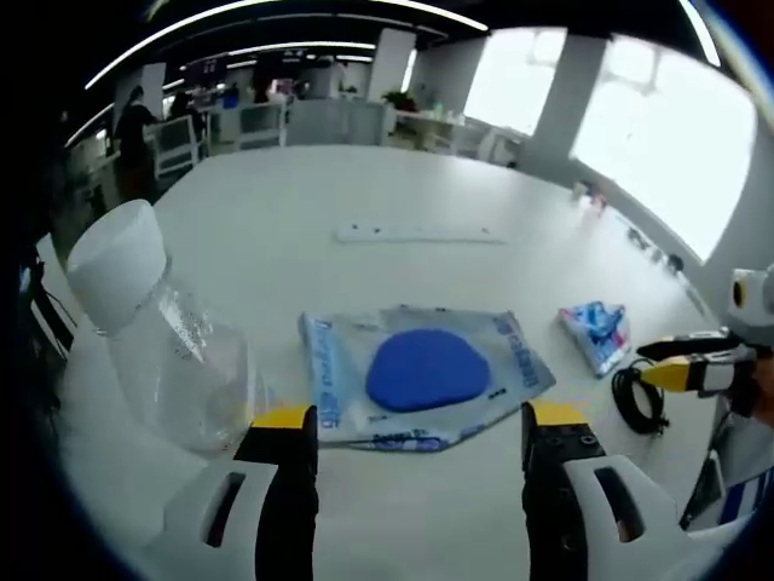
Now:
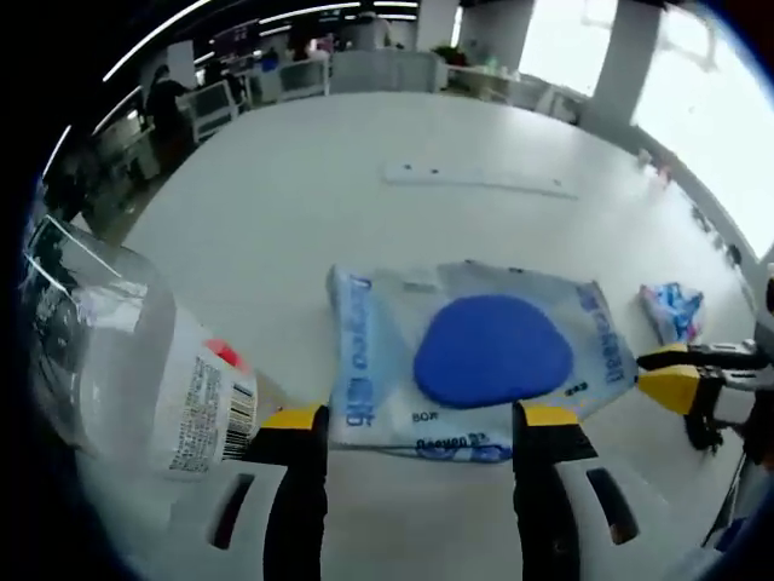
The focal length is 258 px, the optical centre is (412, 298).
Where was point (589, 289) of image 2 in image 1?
[504, 318]
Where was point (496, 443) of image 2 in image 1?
[435, 436]
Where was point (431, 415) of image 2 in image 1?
[382, 418]
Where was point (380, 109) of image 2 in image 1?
[332, 165]
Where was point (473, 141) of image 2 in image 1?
[412, 196]
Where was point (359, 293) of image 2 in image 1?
[323, 332]
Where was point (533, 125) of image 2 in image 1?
[472, 174]
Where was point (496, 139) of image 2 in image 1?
[433, 193]
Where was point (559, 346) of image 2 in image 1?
[478, 363]
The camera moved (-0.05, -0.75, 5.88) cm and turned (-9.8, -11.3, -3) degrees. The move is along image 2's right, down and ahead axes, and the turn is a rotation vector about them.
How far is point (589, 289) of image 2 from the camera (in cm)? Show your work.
Same point in image 1: (504, 318)
Lens distortion: too large to triangulate
Depth ≈ 18.4 cm
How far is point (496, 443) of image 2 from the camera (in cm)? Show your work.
Same point in image 1: (435, 436)
Lens distortion: too large to triangulate
Depth ≈ 12.4 cm
